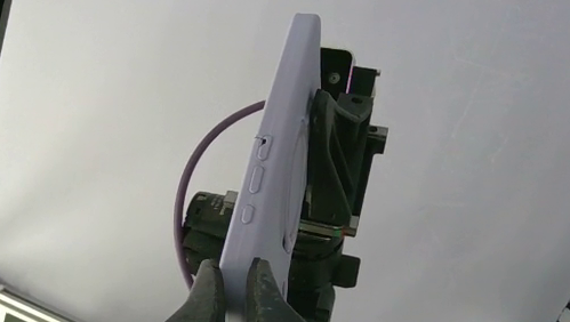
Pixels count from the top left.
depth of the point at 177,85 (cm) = 75.3
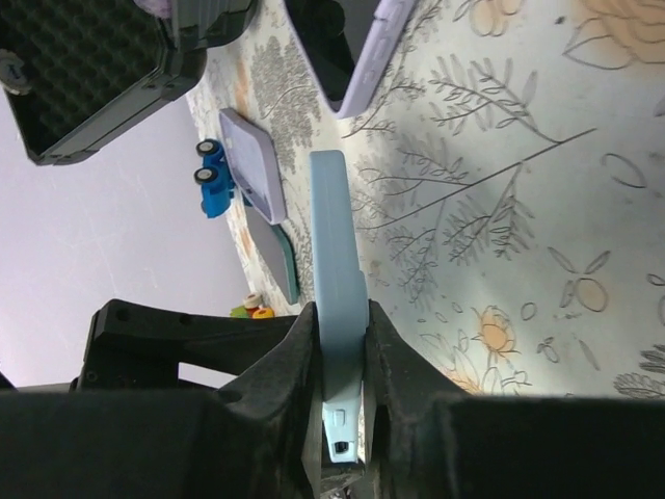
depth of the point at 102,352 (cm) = 23.4
